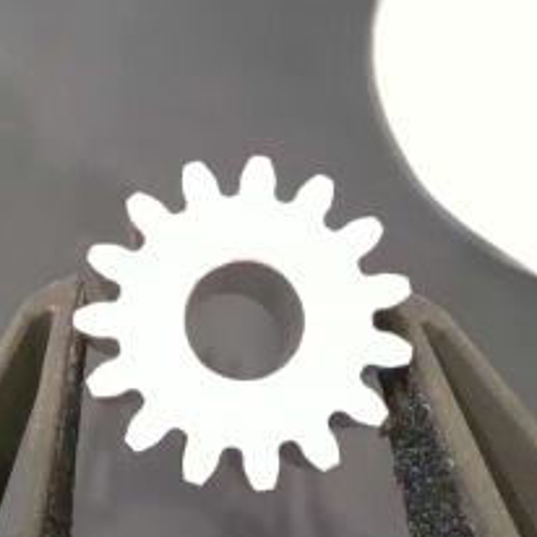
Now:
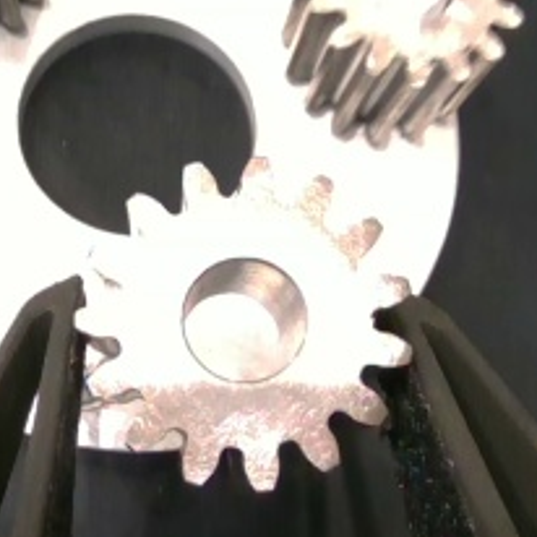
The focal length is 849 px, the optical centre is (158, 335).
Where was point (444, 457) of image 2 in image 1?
on the gripper
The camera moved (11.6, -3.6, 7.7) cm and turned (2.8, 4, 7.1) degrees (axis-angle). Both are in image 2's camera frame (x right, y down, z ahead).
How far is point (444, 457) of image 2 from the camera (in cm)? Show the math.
Same point in image 1: it moves with the camera, so can't triangulate
Depth ~ 9.1 cm
